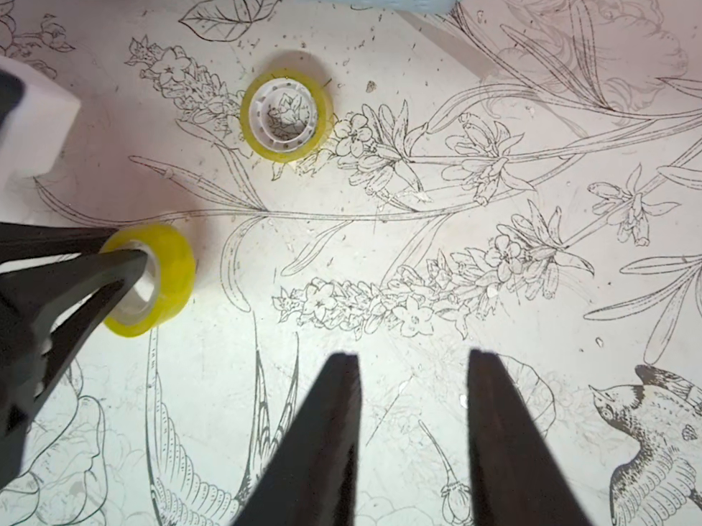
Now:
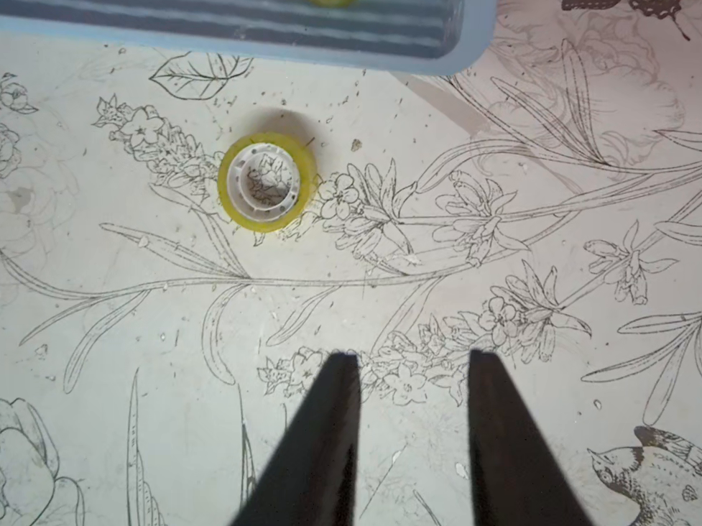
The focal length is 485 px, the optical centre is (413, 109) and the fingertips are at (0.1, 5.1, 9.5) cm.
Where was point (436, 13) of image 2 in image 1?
out of view
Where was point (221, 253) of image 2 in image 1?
[241, 186]
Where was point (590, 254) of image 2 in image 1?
[594, 195]
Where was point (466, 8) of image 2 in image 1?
out of view
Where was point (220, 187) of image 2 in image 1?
[242, 121]
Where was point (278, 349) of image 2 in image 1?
[292, 279]
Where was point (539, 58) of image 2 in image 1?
[547, 7]
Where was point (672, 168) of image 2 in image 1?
[675, 114]
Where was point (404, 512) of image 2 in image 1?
[410, 441]
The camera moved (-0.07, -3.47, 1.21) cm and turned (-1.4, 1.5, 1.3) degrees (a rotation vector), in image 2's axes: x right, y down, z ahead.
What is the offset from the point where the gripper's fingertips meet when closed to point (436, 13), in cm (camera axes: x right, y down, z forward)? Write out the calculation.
Same point in image 1: out of view, so can't triangulate
Depth by eye ≈ 25.0 cm
Right of the camera ≈ 1.2 cm
Down from the camera ≈ -4.6 cm
Offset = (right, down, depth) − fingertips = (1.2, -4.6, 25.0) − (0.1, 5.1, 9.5) = (1.1, -9.7, 15.5) cm
Between the fingers? no
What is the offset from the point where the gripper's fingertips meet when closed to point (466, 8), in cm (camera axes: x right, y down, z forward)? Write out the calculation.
Same point in image 1: out of view, so can't triangulate
Depth by eye ≈ 16.9 cm
Right of the camera ≈ 1.9 cm
Down from the camera ≈ -3.3 cm
Offset = (right, down, depth) − fingertips = (1.9, -3.3, 16.9) − (0.1, 5.1, 9.5) = (1.8, -8.4, 7.4) cm
Between the fingers? no
